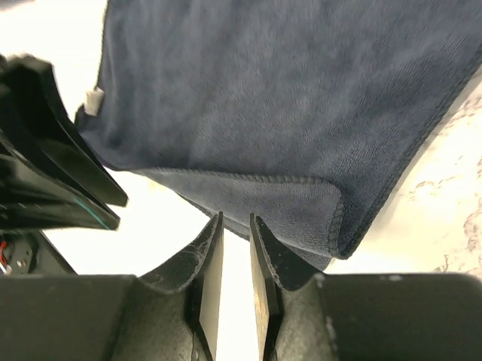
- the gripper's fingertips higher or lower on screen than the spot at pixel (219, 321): Higher.
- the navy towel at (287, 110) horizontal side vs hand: Right.
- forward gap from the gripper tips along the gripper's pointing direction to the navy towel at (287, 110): 0.09m.
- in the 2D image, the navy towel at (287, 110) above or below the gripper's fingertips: Above.
